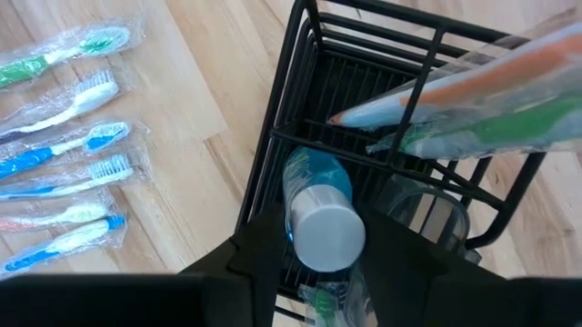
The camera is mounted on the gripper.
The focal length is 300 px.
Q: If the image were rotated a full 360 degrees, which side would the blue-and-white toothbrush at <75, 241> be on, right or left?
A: Left
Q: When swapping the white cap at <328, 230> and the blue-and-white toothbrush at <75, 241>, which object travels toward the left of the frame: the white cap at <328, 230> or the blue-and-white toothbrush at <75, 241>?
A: The white cap
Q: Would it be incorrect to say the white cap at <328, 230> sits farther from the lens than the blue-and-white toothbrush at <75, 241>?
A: Yes
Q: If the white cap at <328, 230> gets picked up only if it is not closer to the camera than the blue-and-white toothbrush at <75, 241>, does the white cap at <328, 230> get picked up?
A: No
